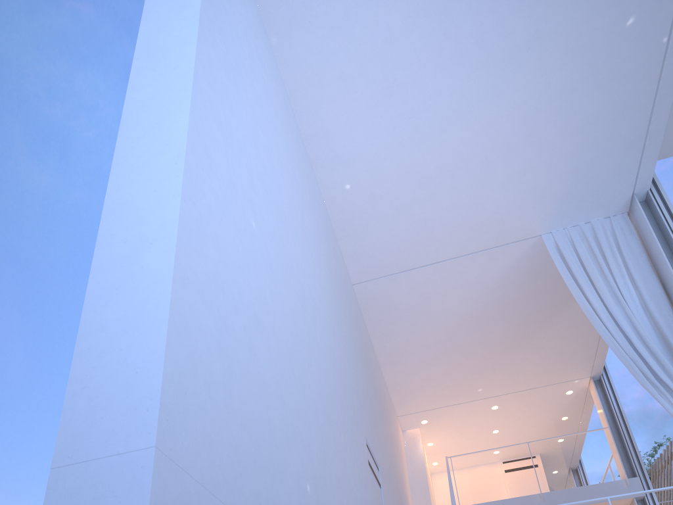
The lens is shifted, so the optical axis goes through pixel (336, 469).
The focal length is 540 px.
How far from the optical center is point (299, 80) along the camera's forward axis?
2.53 metres

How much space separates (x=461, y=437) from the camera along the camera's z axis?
5.57 meters

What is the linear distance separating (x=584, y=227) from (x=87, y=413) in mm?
3385

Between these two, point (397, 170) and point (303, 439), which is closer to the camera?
point (303, 439)

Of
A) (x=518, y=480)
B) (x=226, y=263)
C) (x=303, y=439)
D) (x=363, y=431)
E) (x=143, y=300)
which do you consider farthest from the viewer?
(x=518, y=480)

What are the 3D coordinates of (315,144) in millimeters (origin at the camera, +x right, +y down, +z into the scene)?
(-111, -1681, 2798)

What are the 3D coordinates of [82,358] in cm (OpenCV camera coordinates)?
(-46, -20, 97)

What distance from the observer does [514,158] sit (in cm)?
293

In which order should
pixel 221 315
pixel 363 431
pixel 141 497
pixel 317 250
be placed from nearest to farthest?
pixel 141 497 < pixel 221 315 < pixel 317 250 < pixel 363 431

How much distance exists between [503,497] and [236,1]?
4.95m

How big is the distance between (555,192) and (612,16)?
2.79 feet

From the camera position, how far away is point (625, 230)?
127 inches

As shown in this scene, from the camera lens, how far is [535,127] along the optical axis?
2796 millimetres

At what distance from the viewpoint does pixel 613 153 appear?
295 cm

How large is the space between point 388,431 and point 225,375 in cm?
302

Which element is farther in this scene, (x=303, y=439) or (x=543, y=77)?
(x=543, y=77)

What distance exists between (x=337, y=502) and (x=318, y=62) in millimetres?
2034

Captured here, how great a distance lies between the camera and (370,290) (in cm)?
371

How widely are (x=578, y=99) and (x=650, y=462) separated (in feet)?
19.9

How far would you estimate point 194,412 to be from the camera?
0.99 metres

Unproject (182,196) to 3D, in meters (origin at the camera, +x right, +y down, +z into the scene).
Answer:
(-0.32, -0.56, 1.12)

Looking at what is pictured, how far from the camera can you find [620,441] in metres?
4.53

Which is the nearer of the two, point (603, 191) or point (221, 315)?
point (221, 315)
